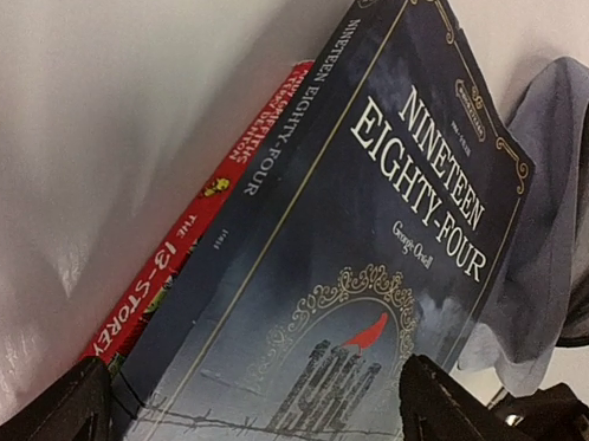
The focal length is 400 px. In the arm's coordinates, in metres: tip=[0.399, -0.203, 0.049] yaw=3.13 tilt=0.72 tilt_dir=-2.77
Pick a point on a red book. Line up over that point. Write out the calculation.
Red book: at (117, 335)
Going straight down, the gripper lands at: (235, 356)
Offset right in the picture: about -0.025 m
Offset up in the picture: about 0.004 m
Picture right, in the arm's axes = (cos(yaw), sin(yaw)) = (cos(3.13), sin(3.13)) = (-1.000, 0.012)
Picture up, in the arm's axes = (-sin(yaw), cos(yaw)) = (-0.012, -1.000)
Move = offset right * picture right + offset up * picture up = -0.025 * (-1.000, 0.012) + 0.004 * (-0.012, -1.000) = (0.025, -0.004) m
New position = tip + move = (0.399, -0.203) + (0.025, -0.004) = (0.424, -0.207) m
Length of the move = sqrt(0.025^2 + (-0.004)^2) = 0.025 m
Already lined up (within 0.02 m)? 0.025 >= 0.02, so no
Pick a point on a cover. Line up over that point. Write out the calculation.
Cover: at (350, 260)
Going straight down, the gripper lands at: (235, 356)
Offset right in the picture: about 0.044 m
Offset up in the picture: about 0.018 m
Picture right, in the arm's axes = (cos(yaw), sin(yaw)) = (cos(3.13), sin(3.13)) = (-1.000, 0.012)
Picture up, in the arm's axes = (-sin(yaw), cos(yaw)) = (-0.012, -1.000)
Move = offset right * picture right + offset up * picture up = 0.044 * (-1.000, 0.012) + 0.018 * (-0.012, -1.000) = (-0.044, -0.017) m
New position = tip + move = (0.399, -0.203) + (-0.044, -0.017) = (0.355, -0.220) m
Length of the move = sqrt((-0.044)^2 + (-0.017)^2) = 0.047 m
Already lined up (within 0.02 m)? 0.047 >= 0.02, so no
